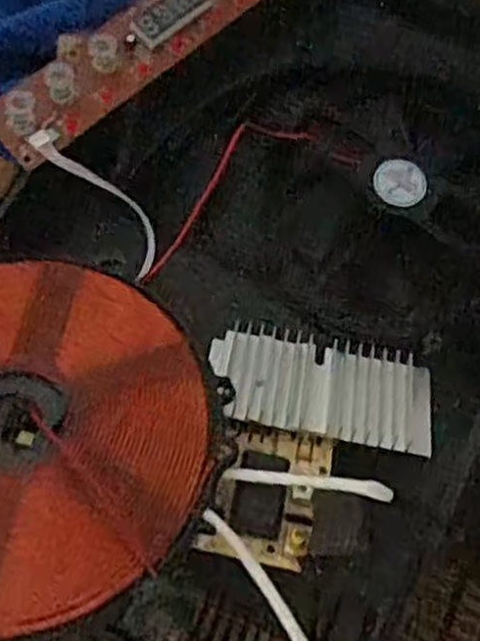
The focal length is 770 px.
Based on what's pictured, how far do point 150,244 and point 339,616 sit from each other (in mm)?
183

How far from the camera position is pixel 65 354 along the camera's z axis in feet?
1.07

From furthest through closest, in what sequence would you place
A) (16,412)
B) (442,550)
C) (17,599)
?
1. (442,550)
2. (16,412)
3. (17,599)

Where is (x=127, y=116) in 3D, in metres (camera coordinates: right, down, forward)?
(-0.055, -0.099, 0.366)

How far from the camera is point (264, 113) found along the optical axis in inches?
14.77

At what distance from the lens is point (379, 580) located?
1.151 ft

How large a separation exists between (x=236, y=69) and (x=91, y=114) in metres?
0.08

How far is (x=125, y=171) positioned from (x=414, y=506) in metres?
0.20

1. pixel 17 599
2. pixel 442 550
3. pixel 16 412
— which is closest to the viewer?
pixel 17 599

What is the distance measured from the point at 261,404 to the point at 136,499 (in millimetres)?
72

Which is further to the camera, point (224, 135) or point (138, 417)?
point (224, 135)

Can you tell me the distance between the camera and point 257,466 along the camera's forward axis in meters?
0.32

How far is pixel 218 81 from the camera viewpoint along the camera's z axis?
0.37m

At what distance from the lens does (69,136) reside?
35.5 centimetres

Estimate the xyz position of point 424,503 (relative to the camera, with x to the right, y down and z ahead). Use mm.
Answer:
(82, 80, 360)

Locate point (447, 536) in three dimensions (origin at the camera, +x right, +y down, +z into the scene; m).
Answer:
(0.090, 0.093, 0.355)

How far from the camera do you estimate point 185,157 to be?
0.37 metres

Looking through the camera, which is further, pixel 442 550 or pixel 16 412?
pixel 442 550

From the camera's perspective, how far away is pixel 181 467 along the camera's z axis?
1.008 ft

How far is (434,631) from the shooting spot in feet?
1.12

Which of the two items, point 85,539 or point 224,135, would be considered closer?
point 85,539

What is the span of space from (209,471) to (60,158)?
0.512 ft

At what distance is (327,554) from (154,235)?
0.16m
